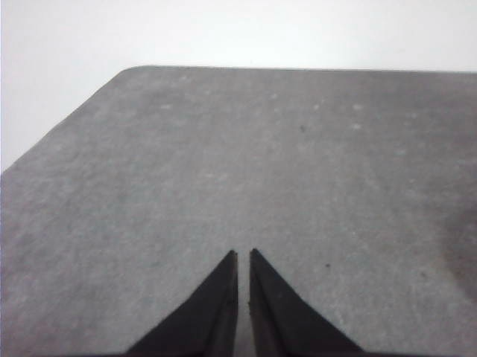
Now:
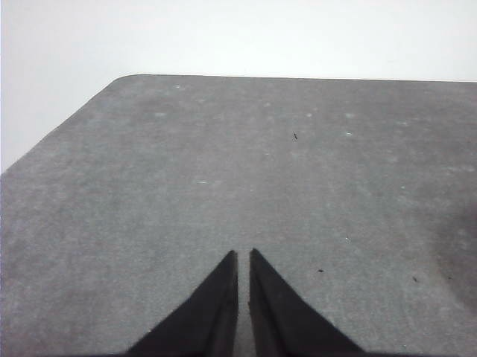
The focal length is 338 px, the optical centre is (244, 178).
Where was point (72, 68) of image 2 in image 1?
[78, 60]
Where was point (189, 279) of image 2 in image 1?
[196, 273]
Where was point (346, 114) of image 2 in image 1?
[354, 106]
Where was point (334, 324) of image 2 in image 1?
[340, 321]
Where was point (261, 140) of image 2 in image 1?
[268, 133]
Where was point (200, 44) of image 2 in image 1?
[206, 35]
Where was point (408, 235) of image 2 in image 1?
[417, 230]
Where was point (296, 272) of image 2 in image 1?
[302, 267]
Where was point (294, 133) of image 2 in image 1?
[300, 125]
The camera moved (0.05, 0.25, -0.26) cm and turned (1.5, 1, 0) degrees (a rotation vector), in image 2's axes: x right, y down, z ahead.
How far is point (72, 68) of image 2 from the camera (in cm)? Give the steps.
Match in image 1: (78, 60)
Lens distortion: small
Corrected for the turn = (78, 60) rotated by (-1.5, -1, 0) degrees = (72, 69)
Shift in y = 69 - 68 = 1 px, too small to triangulate
Depth ~ 70.6 cm
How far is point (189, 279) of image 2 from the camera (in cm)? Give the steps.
Match in image 1: (196, 273)
Lens distortion: small
Corrected for the turn = (196, 273) rotated by (-1.5, -1, 0) degrees = (190, 283)
Shift in y = 283 - 279 = 4 px, too small to triangulate
Depth ~ 26.5 cm
